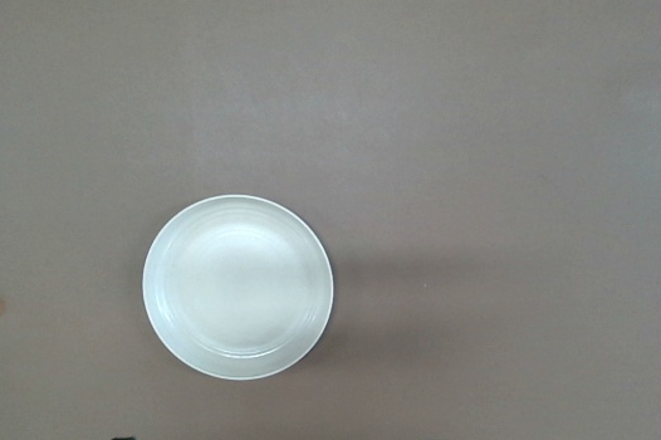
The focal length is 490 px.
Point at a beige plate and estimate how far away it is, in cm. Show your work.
Pixel: (238, 287)
Opposite edges: (142, 287), (333, 287)
Apparent size = 333 − 142 = 191 px
Actual size ≈ 20.1 cm
Distance from the camera = focal length × actual size / apparent size = 490 × 20.1 / 191 = 51.6 cm
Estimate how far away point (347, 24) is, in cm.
48.4
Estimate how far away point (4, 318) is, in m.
0.538
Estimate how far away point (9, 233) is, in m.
0.520
